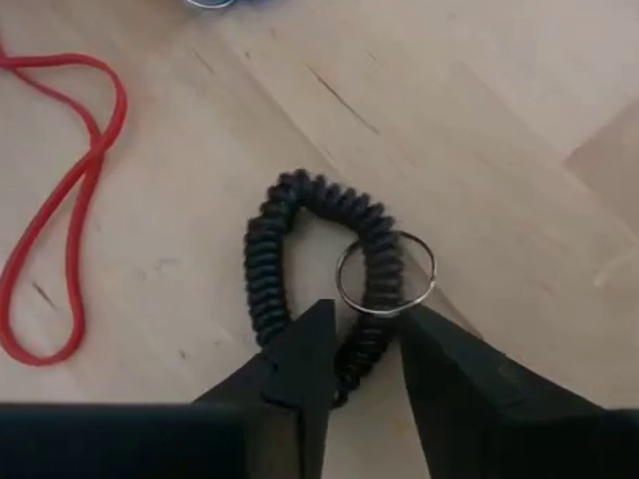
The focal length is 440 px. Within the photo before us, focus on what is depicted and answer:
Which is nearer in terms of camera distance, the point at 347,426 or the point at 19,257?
the point at 347,426

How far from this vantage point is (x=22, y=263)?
5.08 inches

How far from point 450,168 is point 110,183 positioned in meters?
0.096

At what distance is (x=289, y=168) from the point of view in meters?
0.121

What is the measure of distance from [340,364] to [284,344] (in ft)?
0.105

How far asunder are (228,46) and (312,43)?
0.082 feet

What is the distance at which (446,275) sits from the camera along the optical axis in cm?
11.0

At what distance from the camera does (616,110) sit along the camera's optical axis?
11.0 cm

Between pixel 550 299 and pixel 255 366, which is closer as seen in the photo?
pixel 255 366

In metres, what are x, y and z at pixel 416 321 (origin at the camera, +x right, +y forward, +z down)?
(0.021, 0.092, 0.017)

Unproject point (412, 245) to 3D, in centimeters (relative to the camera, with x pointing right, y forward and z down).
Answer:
(2.4, 11.3, 0.2)

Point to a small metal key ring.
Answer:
(385, 272)

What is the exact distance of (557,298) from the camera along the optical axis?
0.345 ft

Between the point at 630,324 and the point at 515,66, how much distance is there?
7.2cm

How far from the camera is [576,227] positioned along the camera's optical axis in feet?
0.352

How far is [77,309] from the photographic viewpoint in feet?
0.403

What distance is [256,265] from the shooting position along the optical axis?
0.360 feet

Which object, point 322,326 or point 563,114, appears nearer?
point 322,326
